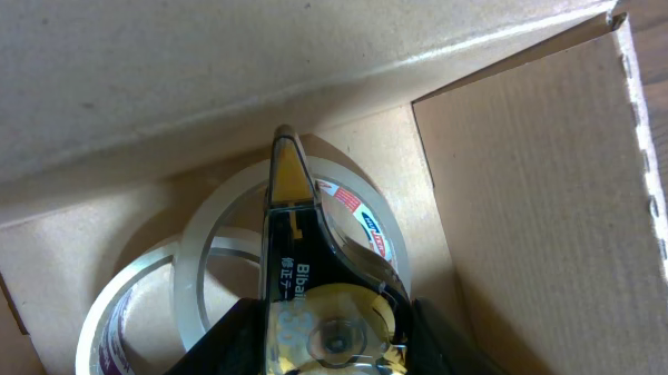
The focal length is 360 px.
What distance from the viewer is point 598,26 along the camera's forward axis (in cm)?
7.7

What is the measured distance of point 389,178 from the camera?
170 millimetres

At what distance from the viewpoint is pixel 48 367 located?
143 mm

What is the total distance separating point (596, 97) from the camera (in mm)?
82

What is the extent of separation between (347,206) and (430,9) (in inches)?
3.72

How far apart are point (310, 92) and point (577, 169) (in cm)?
7.4

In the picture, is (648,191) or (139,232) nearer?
(648,191)

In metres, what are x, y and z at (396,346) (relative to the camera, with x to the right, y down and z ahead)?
(0.014, 0.036, 0.082)

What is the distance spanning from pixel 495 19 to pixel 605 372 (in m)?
0.105

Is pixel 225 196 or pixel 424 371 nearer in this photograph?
pixel 424 371

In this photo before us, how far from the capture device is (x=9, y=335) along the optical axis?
0.435 feet

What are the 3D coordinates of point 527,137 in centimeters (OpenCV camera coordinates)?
(5.7, -1.5, 10.6)

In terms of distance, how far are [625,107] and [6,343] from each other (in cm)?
20.4

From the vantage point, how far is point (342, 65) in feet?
0.212

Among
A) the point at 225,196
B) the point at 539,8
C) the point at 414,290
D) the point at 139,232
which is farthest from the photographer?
the point at 414,290

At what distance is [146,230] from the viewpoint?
0.148 metres

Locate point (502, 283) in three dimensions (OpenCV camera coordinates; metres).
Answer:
(0.067, 0.038, 0.143)

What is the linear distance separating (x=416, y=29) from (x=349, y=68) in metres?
0.015

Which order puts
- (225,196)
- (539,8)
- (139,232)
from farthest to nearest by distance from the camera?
(139,232) > (225,196) > (539,8)

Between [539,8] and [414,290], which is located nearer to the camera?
[539,8]

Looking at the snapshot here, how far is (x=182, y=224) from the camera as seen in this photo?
151 millimetres

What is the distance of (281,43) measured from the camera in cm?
6.3
